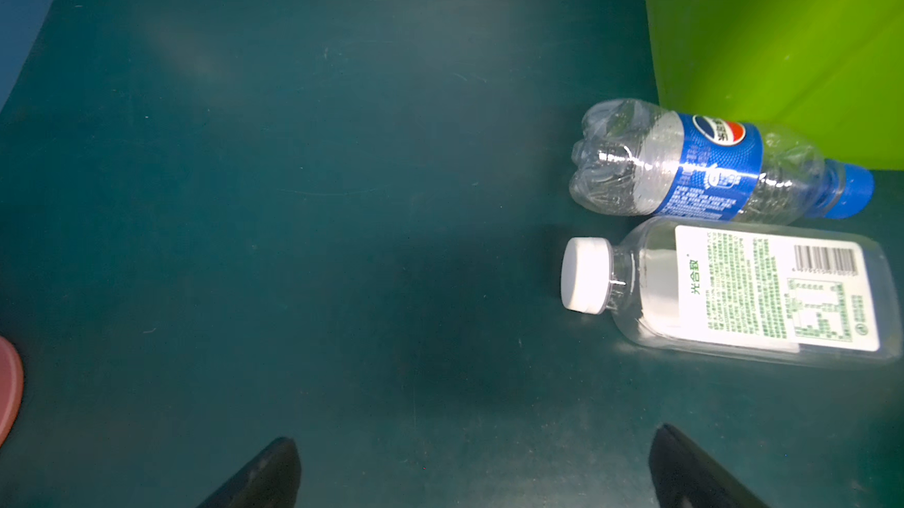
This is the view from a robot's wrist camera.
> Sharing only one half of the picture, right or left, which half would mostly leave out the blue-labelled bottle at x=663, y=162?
Left.
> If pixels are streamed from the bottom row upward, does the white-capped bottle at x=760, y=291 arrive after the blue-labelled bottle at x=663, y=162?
No.
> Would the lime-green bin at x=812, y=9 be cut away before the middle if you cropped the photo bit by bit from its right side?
Yes.
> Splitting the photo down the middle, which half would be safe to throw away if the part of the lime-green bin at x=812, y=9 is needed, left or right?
Left.
